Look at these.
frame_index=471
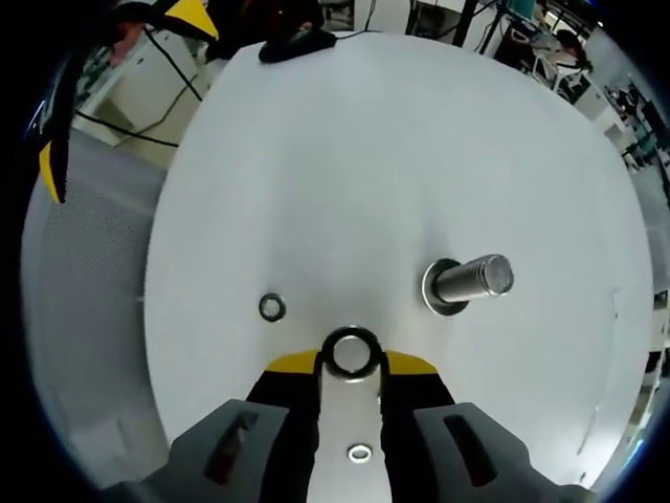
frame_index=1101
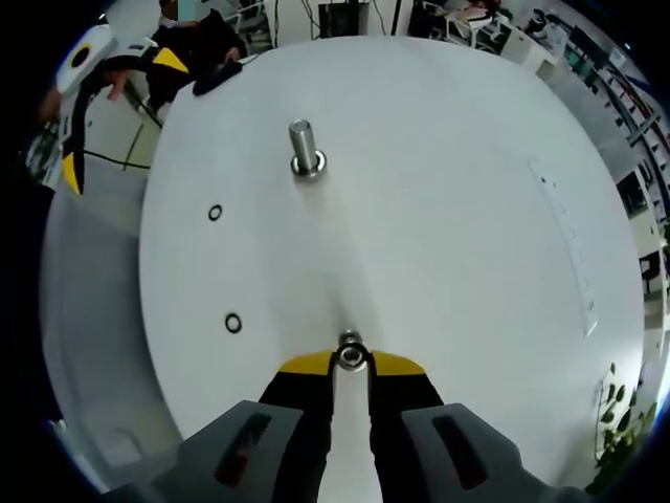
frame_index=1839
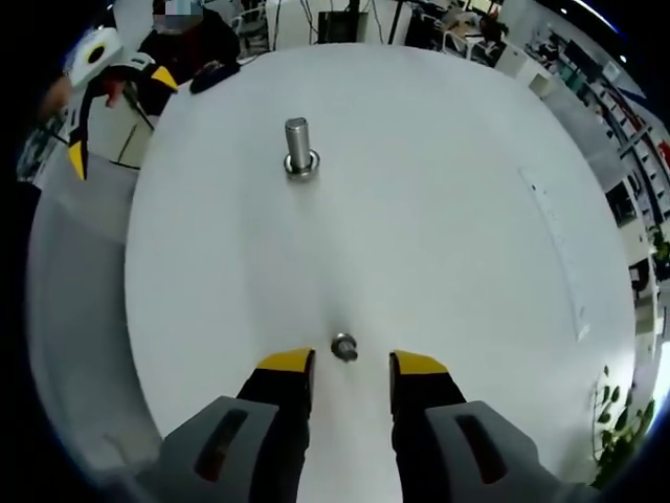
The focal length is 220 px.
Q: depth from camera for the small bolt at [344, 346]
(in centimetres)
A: roughly 16.2 cm
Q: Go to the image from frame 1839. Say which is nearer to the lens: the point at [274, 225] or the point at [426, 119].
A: the point at [274, 225]
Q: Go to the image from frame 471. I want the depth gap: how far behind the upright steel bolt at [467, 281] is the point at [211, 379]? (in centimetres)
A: roughly 4.0 cm
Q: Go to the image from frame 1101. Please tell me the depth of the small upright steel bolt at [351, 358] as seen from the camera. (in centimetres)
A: roughly 12.0 cm
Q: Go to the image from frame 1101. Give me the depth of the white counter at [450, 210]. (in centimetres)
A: roughly 20.4 cm
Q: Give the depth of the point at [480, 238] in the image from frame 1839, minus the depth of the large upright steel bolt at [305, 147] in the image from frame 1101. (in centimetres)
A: 3.5 cm
